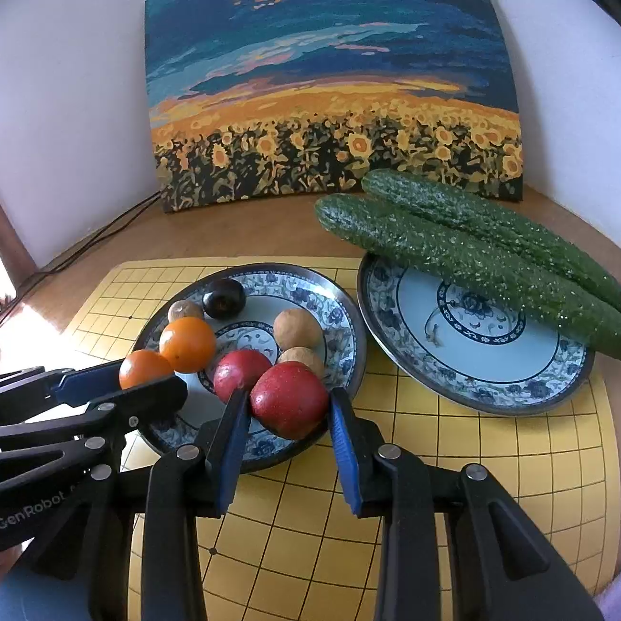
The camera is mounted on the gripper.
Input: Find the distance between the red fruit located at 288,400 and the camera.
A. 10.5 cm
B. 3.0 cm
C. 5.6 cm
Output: A
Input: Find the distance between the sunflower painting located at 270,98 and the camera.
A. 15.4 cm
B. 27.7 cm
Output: B
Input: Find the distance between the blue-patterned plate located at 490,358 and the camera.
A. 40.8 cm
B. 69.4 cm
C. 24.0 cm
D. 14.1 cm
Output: D
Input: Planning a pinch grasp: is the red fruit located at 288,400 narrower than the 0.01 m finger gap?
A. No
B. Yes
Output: A
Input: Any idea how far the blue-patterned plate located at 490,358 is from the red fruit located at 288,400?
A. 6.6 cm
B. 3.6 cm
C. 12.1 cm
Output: C
